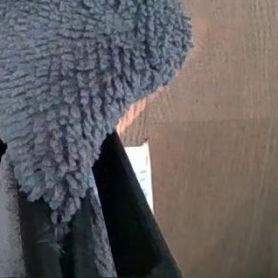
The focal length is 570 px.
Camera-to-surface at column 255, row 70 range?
about 51.2 cm
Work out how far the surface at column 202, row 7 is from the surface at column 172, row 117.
about 9.6 cm
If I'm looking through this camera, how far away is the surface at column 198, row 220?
about 56.4 cm
